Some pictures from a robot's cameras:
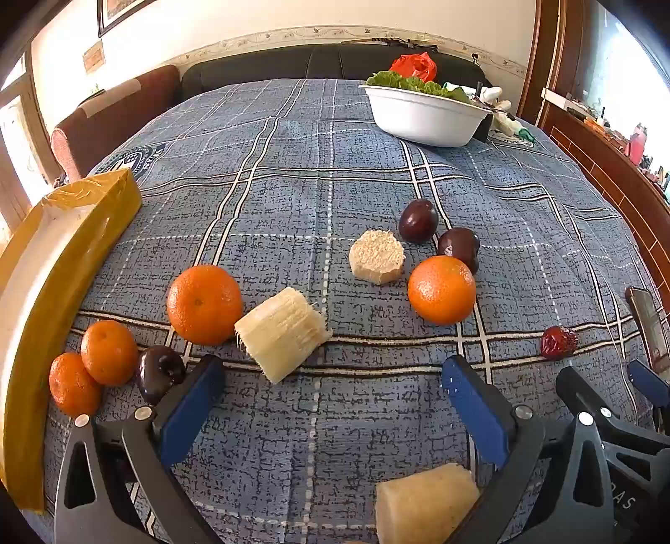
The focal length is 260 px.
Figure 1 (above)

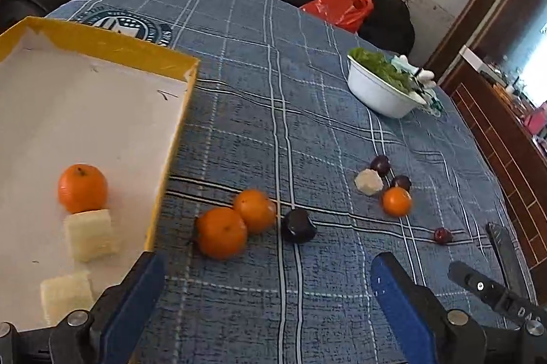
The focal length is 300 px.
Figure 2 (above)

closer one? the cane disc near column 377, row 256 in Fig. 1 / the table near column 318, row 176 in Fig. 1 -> cane disc
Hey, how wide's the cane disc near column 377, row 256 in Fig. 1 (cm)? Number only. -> 3
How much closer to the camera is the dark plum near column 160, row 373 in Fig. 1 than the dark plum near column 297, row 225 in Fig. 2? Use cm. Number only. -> 15
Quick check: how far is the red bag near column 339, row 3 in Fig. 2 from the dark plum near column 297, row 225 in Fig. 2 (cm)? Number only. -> 110
